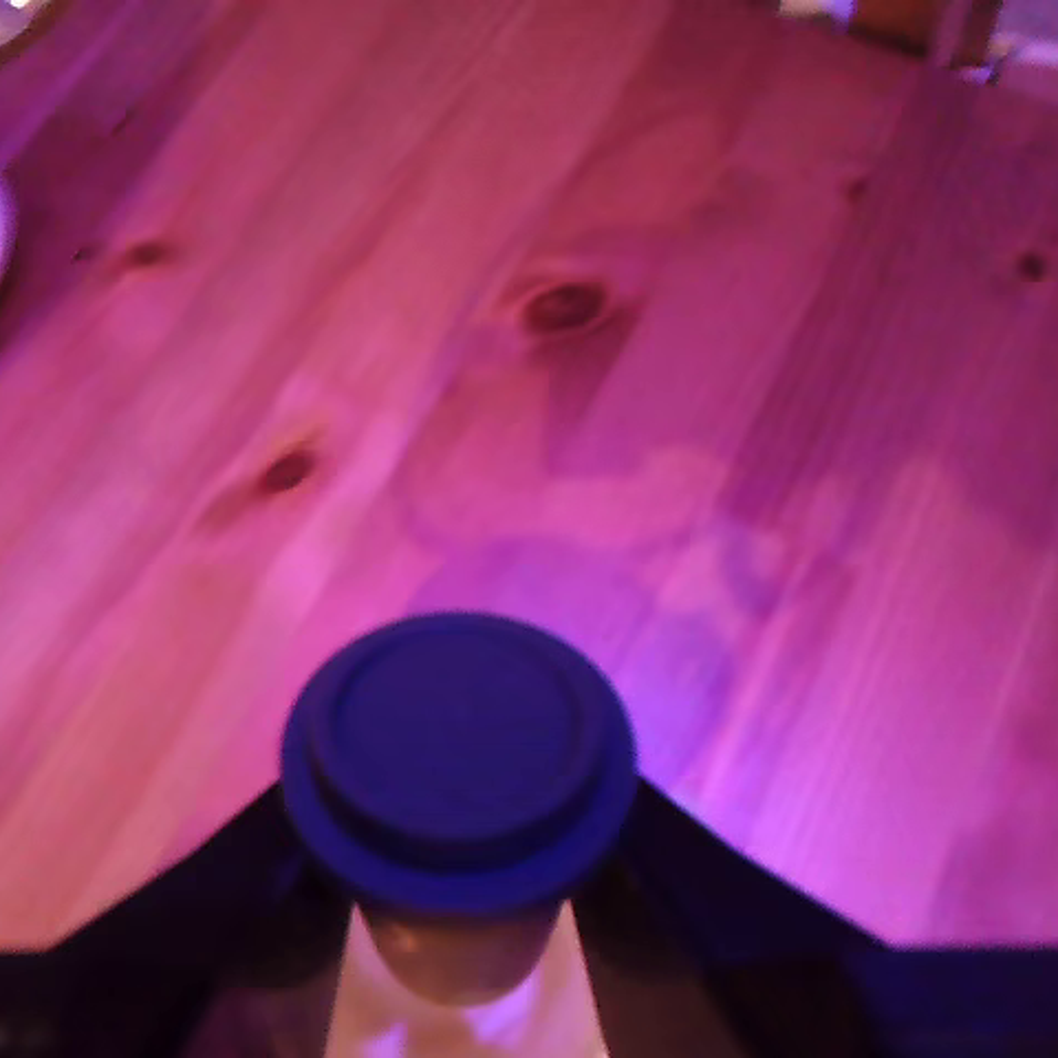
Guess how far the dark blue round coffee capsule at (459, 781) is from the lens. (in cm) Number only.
8.2
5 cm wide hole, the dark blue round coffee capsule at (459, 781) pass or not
yes
